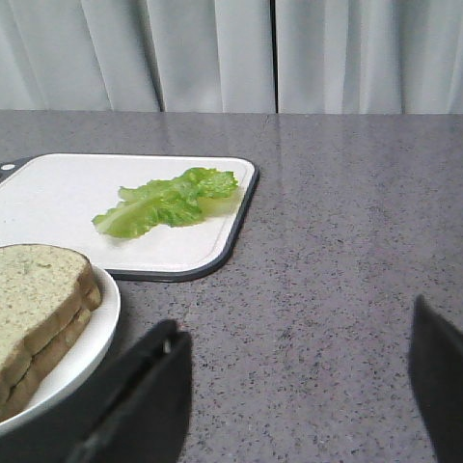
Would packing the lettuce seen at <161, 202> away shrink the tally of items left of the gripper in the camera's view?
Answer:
yes
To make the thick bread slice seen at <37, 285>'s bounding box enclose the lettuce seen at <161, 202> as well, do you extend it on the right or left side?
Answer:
right
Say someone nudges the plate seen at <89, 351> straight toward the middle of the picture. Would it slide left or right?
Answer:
right
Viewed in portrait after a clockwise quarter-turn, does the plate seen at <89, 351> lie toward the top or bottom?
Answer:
top
